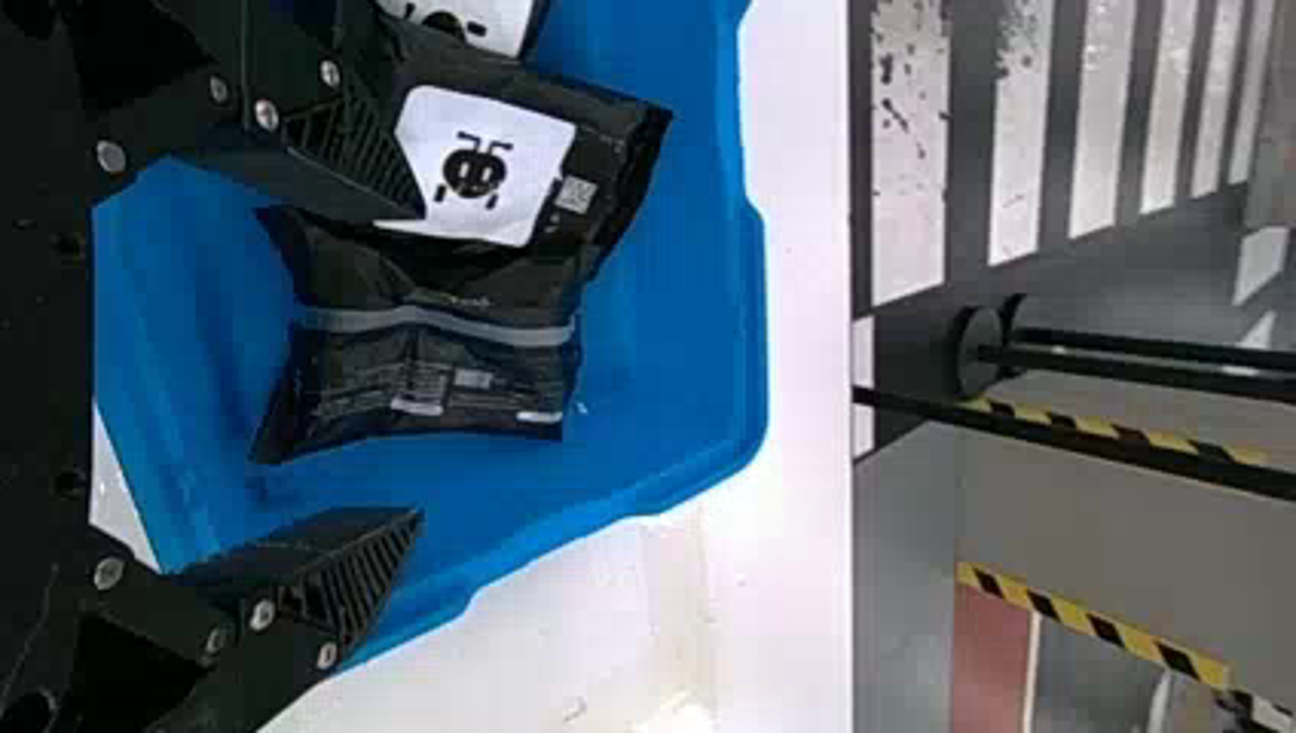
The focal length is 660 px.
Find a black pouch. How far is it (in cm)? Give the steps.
Location: (435, 331)
Opposite edges: (294, 336), (578, 343)
Span in pixels = √((578 - 294)² + (343 - 336)²) = 284 px
True span ≈ 10.3 cm
Depth = focal length · true span / span in pixels = 660 · 10.3 / 284 = 23.9 cm
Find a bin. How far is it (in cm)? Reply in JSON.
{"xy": [197, 306], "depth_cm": 22.3}
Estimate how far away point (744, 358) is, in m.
0.308
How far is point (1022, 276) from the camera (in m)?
2.511
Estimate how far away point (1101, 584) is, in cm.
211.3
